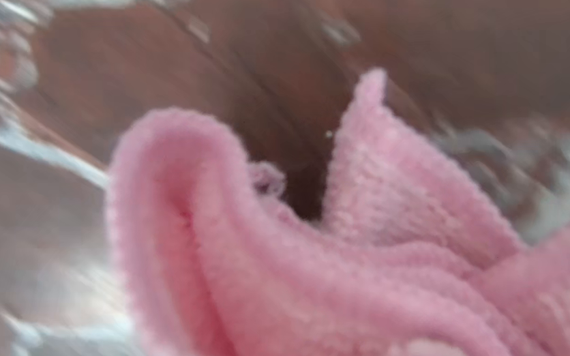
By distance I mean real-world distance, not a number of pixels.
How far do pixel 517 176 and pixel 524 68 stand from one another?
19 millimetres

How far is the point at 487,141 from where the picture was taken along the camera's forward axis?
8.4 cm

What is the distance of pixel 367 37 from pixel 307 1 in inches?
0.49

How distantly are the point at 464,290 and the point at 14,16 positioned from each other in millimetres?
94

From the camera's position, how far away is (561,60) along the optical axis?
0.078m

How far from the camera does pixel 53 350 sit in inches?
4.36

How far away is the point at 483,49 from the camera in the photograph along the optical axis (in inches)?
3.17

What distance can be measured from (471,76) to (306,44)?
0.101 feet

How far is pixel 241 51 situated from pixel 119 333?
0.064m

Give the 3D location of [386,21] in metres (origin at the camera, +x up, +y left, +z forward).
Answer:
(0.026, -0.019, 0.082)

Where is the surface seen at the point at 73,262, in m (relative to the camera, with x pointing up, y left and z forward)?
(-0.017, 0.045, 0.105)

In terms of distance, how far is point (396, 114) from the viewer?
8.5cm

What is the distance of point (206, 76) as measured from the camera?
90mm

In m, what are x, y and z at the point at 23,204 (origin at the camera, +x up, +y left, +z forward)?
(-0.005, 0.054, 0.103)

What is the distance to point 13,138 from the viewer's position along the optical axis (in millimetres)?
100

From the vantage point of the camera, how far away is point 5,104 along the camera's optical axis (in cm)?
9.9

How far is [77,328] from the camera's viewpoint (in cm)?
10.8
